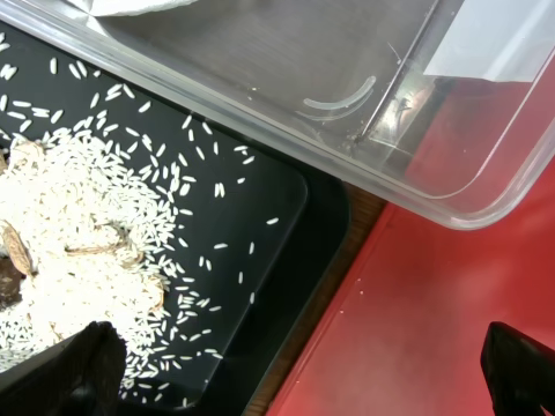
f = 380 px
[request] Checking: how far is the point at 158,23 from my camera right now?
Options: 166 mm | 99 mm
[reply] 166 mm
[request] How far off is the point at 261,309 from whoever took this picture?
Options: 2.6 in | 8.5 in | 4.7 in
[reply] 8.5 in
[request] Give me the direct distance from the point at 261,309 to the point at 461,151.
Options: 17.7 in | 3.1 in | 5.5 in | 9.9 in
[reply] 5.5 in
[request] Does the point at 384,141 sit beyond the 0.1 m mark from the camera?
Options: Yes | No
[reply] Yes
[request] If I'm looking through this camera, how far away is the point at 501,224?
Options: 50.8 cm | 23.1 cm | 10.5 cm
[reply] 23.1 cm
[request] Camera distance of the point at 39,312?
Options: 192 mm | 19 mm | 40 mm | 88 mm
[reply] 192 mm
